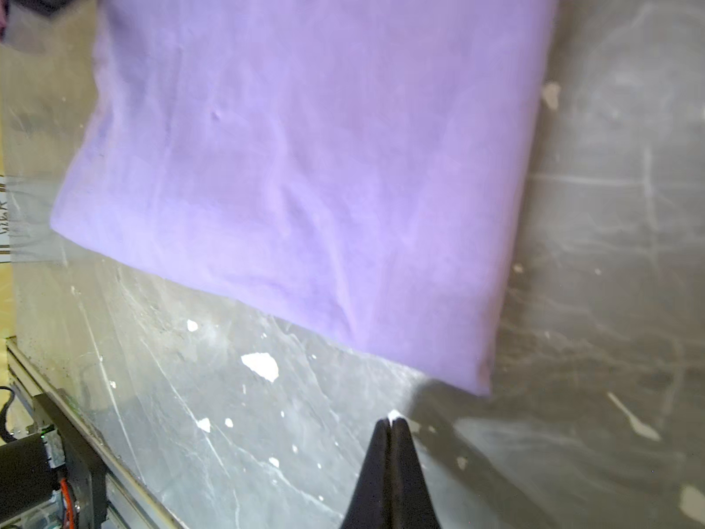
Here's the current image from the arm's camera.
If you measured straight from the spot at pixel (465, 120) to the spot at pixel (311, 306) with a ruler, what would you get?
7.7 cm
Guess how far the spot at pixel (259, 359) is from the lens.
14.8 cm
What's the distance from my viewpoint to the spot at pixel (59, 74)?
27.8 cm
distance from camera to the spot at pixel (465, 120)?
7.4 cm
